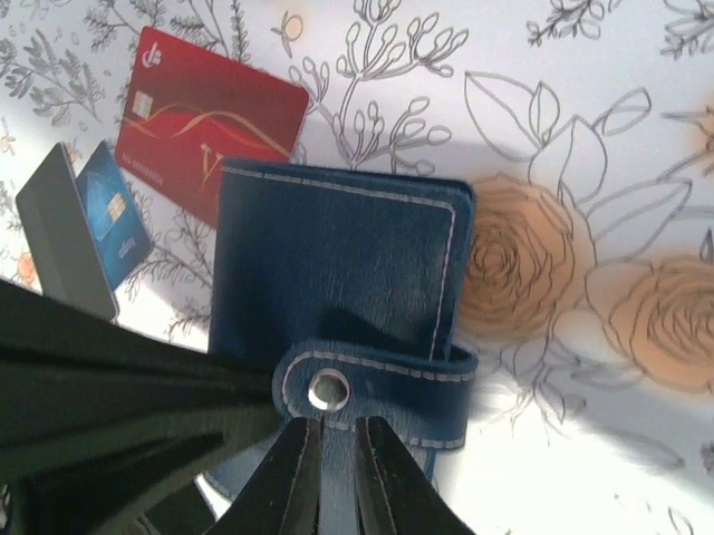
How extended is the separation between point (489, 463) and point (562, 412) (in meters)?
0.02

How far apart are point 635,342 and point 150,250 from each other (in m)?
0.16

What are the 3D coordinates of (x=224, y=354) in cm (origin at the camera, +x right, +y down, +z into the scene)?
(-4.0, 2.7, 14.3)

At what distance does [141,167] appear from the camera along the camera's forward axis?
18.1cm

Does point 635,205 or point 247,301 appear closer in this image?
point 635,205

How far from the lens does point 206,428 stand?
0.363 ft

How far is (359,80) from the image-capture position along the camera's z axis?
5.12 inches

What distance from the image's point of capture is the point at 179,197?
0.561 ft

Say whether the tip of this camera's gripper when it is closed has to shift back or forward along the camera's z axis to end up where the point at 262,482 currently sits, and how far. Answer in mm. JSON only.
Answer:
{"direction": "back", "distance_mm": 29}

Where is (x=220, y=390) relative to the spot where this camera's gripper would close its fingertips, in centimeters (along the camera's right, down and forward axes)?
(-3.0, -0.5, 1.9)

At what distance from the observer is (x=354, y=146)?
0.13m

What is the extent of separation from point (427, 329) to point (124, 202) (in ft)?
0.47

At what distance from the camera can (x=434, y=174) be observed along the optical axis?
0.12 m

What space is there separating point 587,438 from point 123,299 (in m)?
0.17

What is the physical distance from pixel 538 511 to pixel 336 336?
6.3 cm

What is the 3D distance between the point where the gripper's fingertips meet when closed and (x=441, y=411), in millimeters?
24

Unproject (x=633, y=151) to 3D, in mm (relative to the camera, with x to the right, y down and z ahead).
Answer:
(56, -24, 99)

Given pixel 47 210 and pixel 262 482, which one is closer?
pixel 262 482

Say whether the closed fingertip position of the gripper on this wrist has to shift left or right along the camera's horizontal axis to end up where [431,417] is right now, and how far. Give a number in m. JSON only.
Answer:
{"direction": "right", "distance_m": 0.019}

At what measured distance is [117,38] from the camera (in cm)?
18.3

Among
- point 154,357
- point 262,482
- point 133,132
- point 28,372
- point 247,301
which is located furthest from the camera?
point 133,132

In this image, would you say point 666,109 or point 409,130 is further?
point 409,130

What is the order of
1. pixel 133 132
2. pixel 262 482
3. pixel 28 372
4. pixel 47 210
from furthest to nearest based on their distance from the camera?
pixel 47 210
pixel 133 132
pixel 28 372
pixel 262 482

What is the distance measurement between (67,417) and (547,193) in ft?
0.36

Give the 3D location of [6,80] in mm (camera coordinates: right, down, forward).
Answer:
(-178, -95, 233)

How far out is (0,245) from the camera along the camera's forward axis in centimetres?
25.0

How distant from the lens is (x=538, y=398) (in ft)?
0.37
